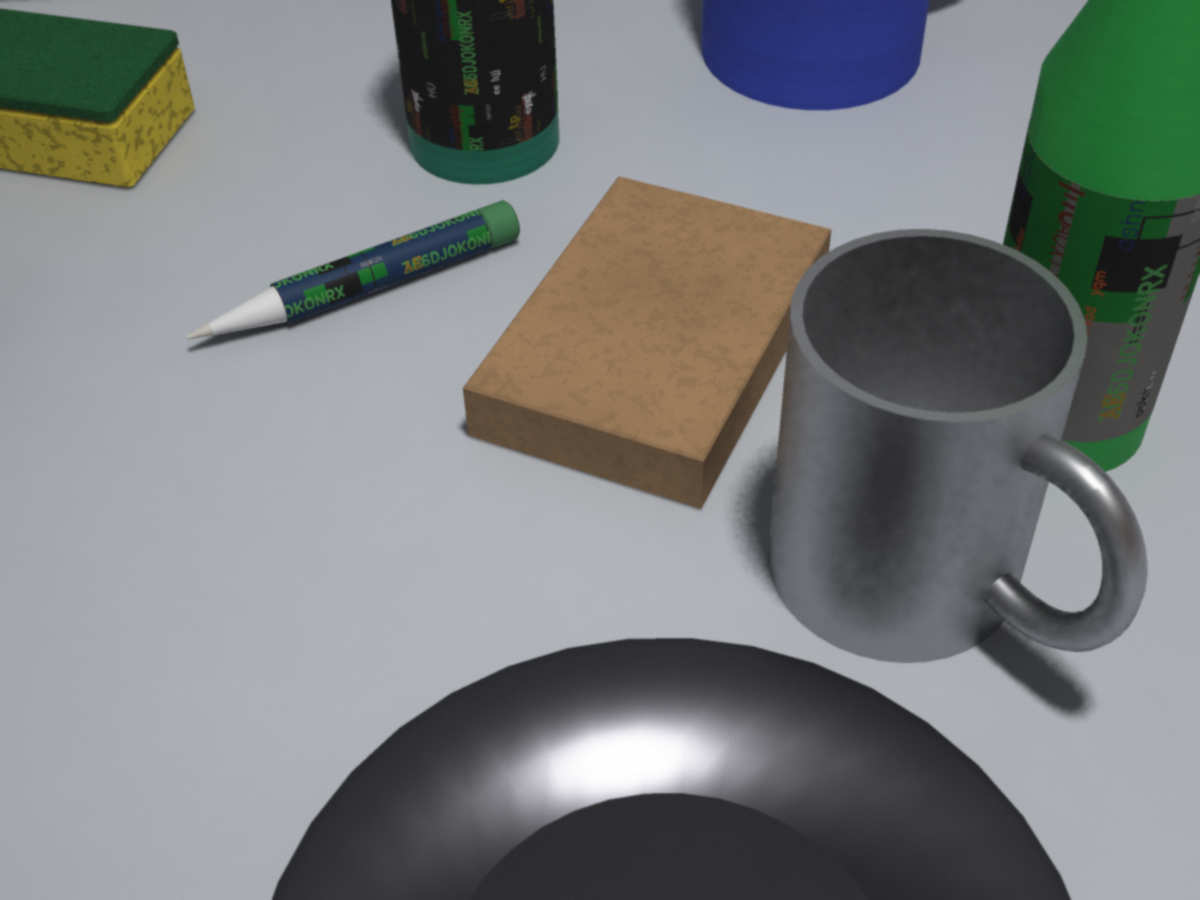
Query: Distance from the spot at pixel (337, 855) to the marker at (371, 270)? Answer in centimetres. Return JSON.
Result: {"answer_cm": 21.8}
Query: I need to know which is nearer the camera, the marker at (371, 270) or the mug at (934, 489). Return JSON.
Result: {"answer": "mug"}
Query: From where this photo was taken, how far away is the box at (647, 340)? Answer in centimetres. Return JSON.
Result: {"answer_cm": 46.7}
